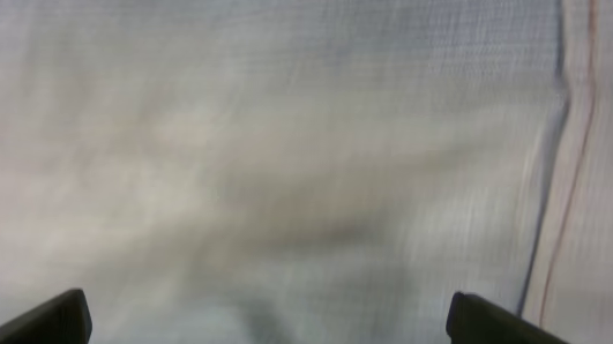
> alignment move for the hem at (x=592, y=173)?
0.091 m to the right; 0.026 m up
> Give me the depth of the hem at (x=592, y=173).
0.107 m
